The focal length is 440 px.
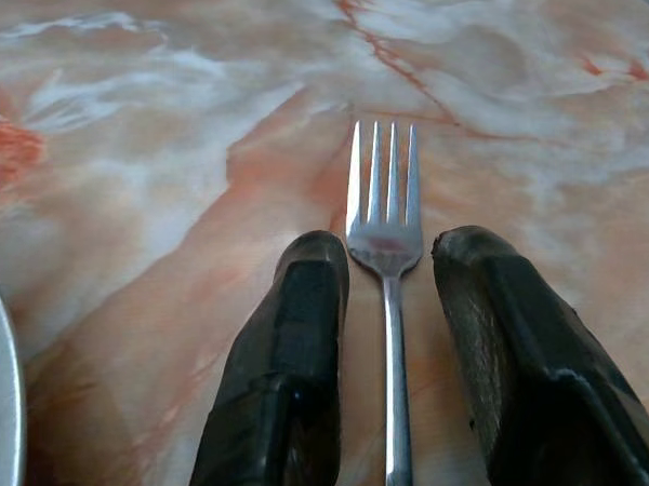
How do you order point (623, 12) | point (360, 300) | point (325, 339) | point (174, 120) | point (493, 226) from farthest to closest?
1. point (623, 12)
2. point (174, 120)
3. point (493, 226)
4. point (360, 300)
5. point (325, 339)

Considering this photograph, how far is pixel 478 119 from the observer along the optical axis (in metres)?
0.182

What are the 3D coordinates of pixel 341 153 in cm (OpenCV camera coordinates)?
(0.6, -3.3, 16.2)

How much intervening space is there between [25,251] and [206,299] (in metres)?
0.057

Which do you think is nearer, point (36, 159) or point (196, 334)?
point (196, 334)

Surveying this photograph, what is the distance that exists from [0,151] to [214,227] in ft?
0.287

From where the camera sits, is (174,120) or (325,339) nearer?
(325,339)

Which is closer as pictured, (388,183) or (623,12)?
(388,183)

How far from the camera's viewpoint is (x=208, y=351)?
0.110m

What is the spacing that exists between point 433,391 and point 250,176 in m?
0.092

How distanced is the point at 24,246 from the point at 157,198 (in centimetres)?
4.0

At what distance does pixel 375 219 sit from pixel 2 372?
9.9cm

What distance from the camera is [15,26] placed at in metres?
0.216

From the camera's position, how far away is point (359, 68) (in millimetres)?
205

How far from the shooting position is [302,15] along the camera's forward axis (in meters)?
0.240

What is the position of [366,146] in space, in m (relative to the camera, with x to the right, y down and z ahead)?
(0.016, -0.037, 0.166)

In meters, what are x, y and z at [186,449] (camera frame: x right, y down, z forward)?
(-0.030, 0.045, 0.095)

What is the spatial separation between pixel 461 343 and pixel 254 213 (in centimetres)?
7.6

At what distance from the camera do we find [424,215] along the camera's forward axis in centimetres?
14.3

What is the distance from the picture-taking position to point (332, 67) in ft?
0.670

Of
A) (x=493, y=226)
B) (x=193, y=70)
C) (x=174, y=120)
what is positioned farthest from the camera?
(x=193, y=70)

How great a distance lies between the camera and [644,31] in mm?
249

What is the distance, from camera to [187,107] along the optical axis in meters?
0.178
